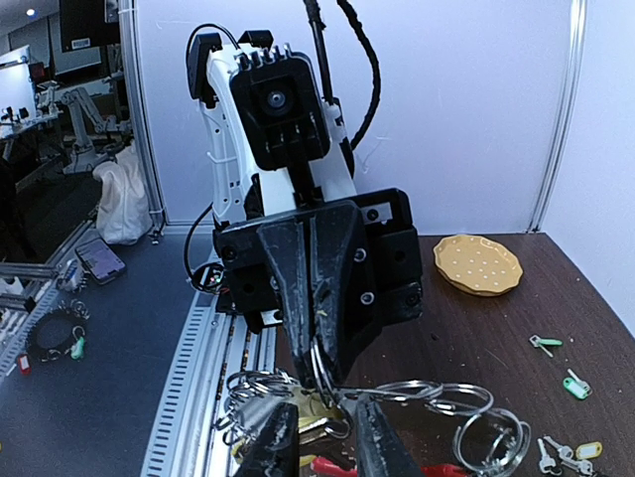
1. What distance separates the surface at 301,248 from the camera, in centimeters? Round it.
around 13 centimeters
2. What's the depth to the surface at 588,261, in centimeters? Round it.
around 62 centimeters
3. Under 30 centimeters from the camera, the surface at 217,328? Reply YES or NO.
NO
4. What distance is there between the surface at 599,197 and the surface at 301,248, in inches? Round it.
around 31 inches
